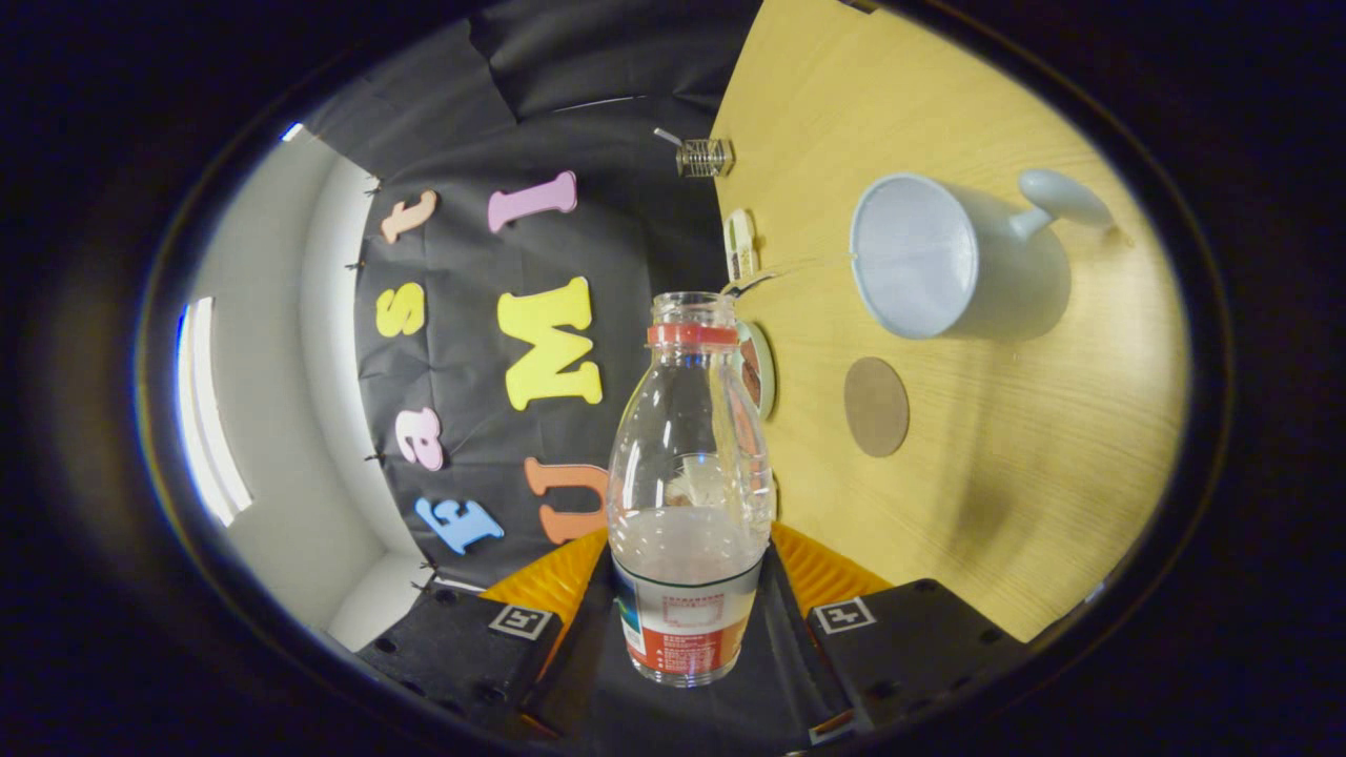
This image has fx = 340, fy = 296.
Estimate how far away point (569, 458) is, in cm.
86.9
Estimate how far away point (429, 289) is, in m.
0.81
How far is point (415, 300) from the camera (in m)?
0.81
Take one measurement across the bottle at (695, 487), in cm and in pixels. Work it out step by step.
Actual span ~ 5.5 cm
Edge pixels: (605, 496), (772, 480)
Apparent span = sqrt((772 - 605)**2 + (496 - 480)**2) = 168 px
